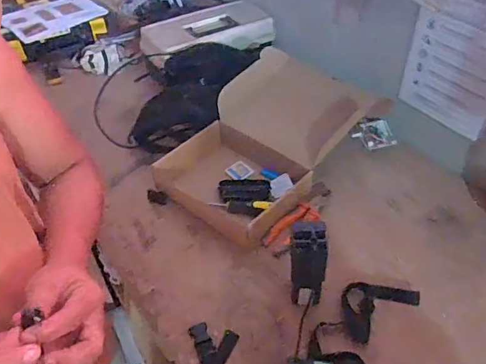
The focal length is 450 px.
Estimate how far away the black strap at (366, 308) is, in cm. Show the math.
Edges: (340, 305), (419, 305)
Physical size: about 13.3 cm
Size in pixels = 419 - 340 = 79 px
Depth = focal length * physical size / size in pixels = 450 * 13.3 / 79 = 75.8 cm
